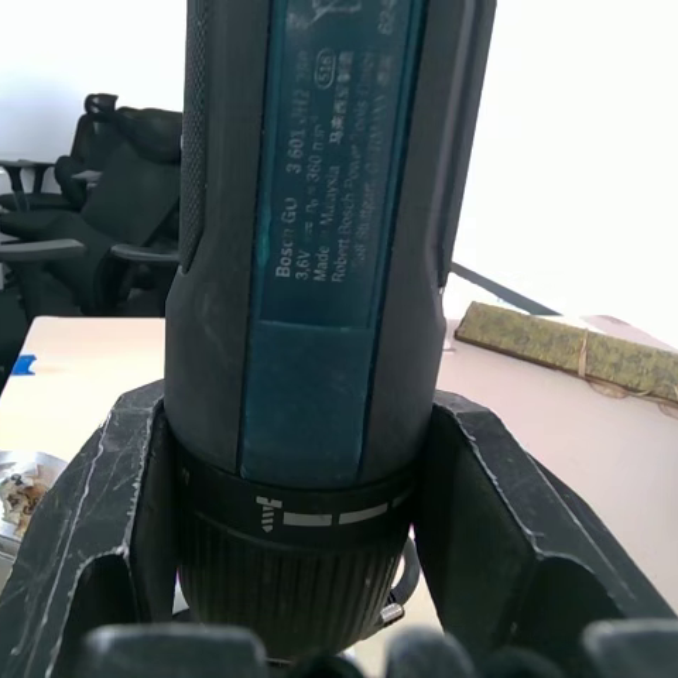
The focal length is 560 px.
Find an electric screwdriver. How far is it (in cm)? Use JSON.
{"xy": [329, 109], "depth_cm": 5.8}
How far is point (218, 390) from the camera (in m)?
0.07
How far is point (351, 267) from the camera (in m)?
0.06
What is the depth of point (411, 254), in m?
0.06
